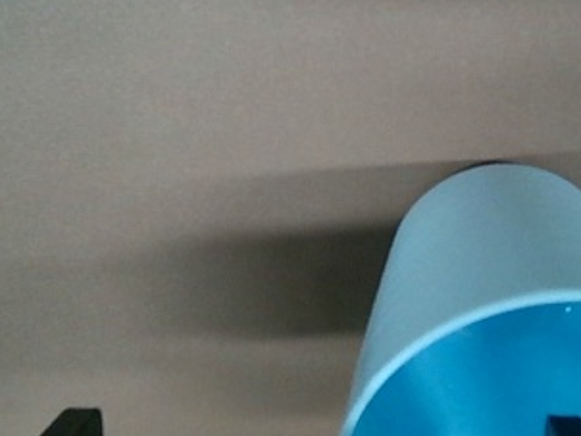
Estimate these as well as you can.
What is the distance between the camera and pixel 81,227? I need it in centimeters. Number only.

20.8

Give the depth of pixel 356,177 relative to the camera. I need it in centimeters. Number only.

19.2

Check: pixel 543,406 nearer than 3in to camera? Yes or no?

no

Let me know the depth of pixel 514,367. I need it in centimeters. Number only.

19.5

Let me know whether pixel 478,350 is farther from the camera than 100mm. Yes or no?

yes

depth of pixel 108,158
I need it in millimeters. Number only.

198

